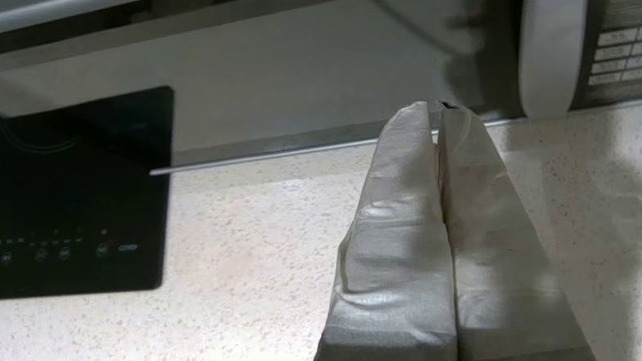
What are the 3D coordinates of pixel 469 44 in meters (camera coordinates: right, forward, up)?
(0.087, 0.300, 0.079)

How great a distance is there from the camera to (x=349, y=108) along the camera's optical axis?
0.395 m

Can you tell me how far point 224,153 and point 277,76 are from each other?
17.1cm

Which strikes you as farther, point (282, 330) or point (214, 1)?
point (282, 330)

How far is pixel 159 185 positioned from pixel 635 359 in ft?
1.511

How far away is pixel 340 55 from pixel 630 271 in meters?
0.275

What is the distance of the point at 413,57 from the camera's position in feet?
1.038

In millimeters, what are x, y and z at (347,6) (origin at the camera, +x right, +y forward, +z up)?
(13, 260, 87)

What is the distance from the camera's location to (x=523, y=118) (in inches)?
17.24

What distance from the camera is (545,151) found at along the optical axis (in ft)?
1.396

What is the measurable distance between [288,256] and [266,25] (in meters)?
0.266

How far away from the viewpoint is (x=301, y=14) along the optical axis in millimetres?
267

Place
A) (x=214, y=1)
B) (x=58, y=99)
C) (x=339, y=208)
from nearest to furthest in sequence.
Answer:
(x=214, y=1) < (x=58, y=99) < (x=339, y=208)

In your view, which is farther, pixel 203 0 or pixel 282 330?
pixel 282 330

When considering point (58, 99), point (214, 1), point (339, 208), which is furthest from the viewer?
point (339, 208)

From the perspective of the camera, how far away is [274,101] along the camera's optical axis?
1.253ft

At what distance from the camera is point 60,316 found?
1.921 feet

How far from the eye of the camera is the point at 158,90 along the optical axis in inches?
14.08

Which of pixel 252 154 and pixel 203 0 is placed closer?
pixel 203 0

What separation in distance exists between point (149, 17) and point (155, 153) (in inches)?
9.12

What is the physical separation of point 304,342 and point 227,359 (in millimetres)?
77

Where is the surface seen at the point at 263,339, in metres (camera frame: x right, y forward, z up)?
(-0.050, 0.488, -0.141)

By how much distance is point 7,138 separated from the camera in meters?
0.678
